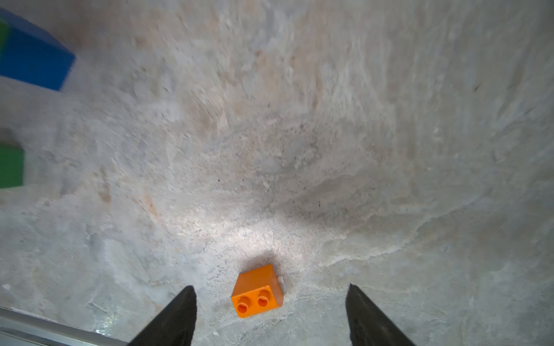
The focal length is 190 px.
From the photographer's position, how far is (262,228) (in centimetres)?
16.6

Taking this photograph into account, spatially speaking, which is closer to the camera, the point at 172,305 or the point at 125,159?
the point at 172,305

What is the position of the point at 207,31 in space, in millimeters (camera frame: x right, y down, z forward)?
(-46, -107, 147)

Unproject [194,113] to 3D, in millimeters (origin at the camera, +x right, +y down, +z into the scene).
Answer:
(-60, -52, 156)

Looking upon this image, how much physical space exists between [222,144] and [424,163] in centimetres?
15.9

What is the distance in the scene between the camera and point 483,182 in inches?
5.86

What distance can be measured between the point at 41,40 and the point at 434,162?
29.6 cm

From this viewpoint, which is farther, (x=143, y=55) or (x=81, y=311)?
(x=81, y=311)

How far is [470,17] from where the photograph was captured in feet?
0.440

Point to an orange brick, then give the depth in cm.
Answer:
(258, 291), 14.4 cm

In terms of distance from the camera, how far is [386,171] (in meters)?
0.152

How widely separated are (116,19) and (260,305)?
231mm

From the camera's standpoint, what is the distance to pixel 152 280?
0.593ft

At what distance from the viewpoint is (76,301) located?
0.190 meters

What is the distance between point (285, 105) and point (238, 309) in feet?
0.489

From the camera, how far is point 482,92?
14.0 centimetres

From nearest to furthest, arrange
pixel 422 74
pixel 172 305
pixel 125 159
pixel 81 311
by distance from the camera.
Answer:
pixel 172 305 < pixel 422 74 < pixel 125 159 < pixel 81 311

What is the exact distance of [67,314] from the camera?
0.635ft
